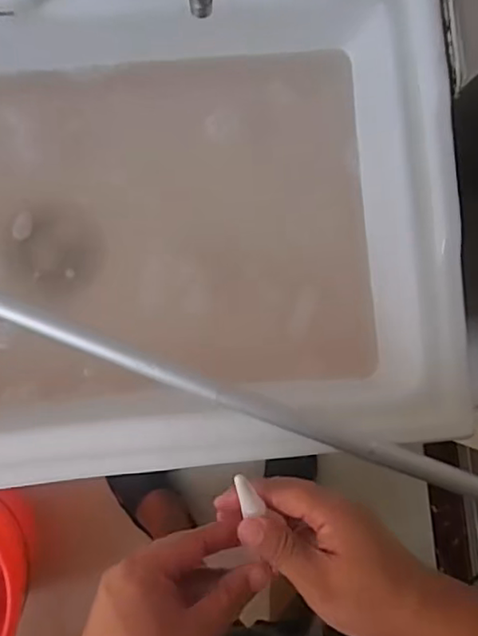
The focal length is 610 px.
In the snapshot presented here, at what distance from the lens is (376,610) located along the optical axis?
13.94 inches

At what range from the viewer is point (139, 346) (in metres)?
0.641

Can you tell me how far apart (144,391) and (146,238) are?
16.4 cm

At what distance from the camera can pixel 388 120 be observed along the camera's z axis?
2.031 ft

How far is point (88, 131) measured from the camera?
24.96 inches

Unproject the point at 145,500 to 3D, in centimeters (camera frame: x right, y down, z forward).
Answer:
(-19.7, 38.7, 129.3)

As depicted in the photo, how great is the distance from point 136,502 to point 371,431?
87.1cm

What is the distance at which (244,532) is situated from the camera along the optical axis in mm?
386

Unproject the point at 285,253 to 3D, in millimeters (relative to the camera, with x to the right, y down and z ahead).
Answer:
(51, -71, 674)

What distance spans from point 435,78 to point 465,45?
0.123 feet

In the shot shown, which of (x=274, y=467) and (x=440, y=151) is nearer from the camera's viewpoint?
(x=440, y=151)

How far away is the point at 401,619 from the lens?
13.80 inches

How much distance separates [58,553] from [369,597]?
1004 millimetres

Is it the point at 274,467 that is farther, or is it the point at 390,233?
the point at 274,467

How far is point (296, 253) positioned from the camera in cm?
67.4

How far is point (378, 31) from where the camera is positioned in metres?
0.611

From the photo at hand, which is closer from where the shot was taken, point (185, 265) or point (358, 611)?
point (358, 611)

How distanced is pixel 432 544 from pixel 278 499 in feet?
3.729

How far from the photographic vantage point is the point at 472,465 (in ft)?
4.535

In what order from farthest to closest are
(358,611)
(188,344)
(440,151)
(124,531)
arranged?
(124,531) → (188,344) → (440,151) → (358,611)

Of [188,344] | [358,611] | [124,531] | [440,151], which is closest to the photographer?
[358,611]

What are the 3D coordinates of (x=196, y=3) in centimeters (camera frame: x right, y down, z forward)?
(-2.9, -21.6, 42.1)

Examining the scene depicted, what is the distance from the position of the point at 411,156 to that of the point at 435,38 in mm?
111
